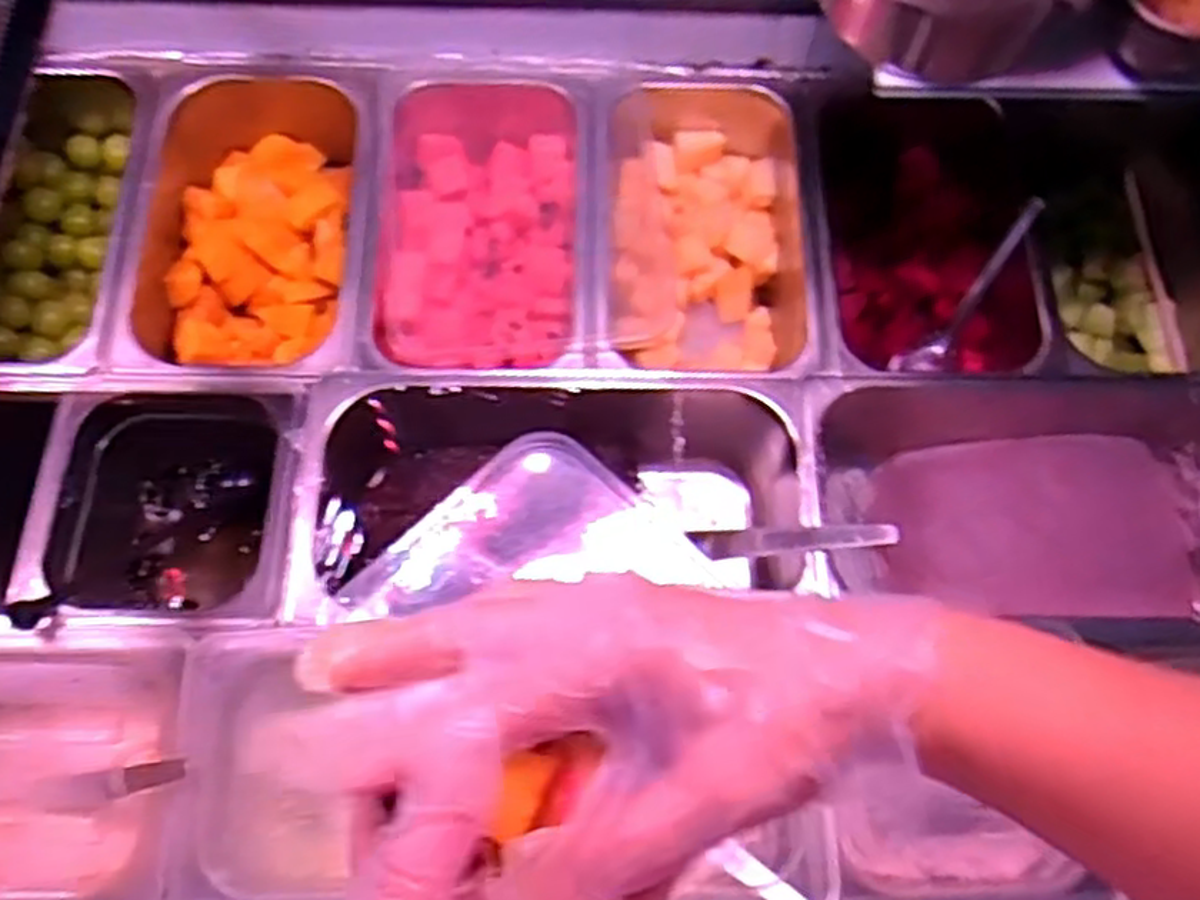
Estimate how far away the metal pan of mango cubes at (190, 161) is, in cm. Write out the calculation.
Edge pixels: (345, 95), (111, 370)
Actual size ≈ 26.7 cm
Size in pixels = √((345 - 111)² + (370 - 95)²) = 361 px
Focal length ≈ 960 px
Depth = focal length × actual size / size in pixels = 960 × 26.7 / 361 = 71.0 cm
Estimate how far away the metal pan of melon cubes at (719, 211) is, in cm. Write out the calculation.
Edge pixels: (708, 87), (708, 370)
Actual size ≈ 21.2 cm
Size in pixels = 370 - 87 = 283 px
Depth = focal length × actual size / size in pixels = 960 × 21.2 / 283 = 71.9 cm
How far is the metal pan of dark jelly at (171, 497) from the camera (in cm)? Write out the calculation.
Edge pixels: (6, 621), (304, 398)
Actual size ≈ 25.0 cm
Size in pixels = √((304 - 6)² + (621 - 398)²) = 372 px
Depth = focal length × actual size / size in pixels = 960 × 25.0 / 372 = 64.5 cm
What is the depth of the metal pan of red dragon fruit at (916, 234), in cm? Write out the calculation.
Edge pixels: (954, 100), (954, 372)
Actual size ≈ 19.9 cm
Size in pixels = 372 - 100 = 272 px
Depth = focal length × actual size / size in pixels = 960 × 19.9 / 272 = 70.2 cm
